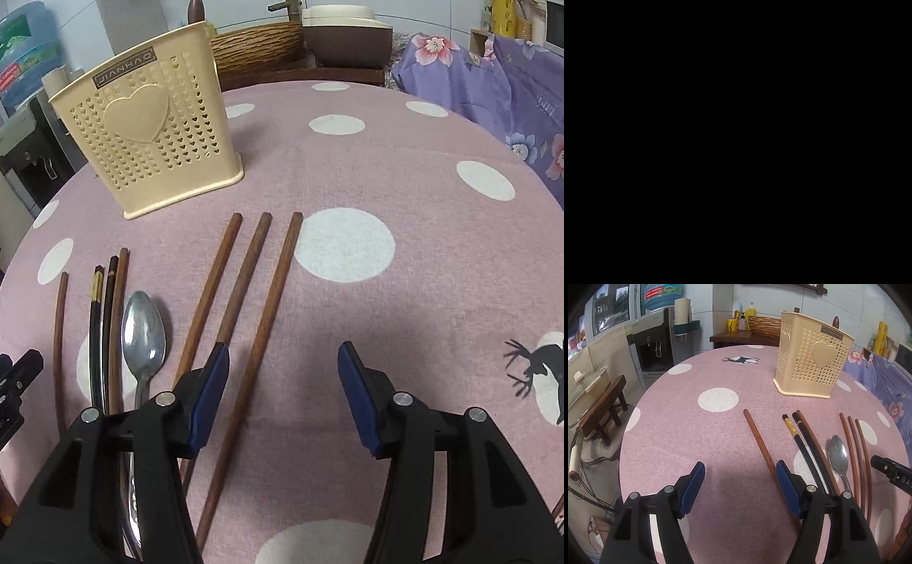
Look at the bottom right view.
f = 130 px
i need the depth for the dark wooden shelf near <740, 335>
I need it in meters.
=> ~0.689 meters
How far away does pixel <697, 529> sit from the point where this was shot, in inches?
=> ~3.6 inches
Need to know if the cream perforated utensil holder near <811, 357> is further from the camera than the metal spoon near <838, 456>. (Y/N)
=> Y
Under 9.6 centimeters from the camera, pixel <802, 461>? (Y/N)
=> N
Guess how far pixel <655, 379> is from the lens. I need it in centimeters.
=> ~73.6 centimeters
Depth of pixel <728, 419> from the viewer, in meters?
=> ~0.189 meters
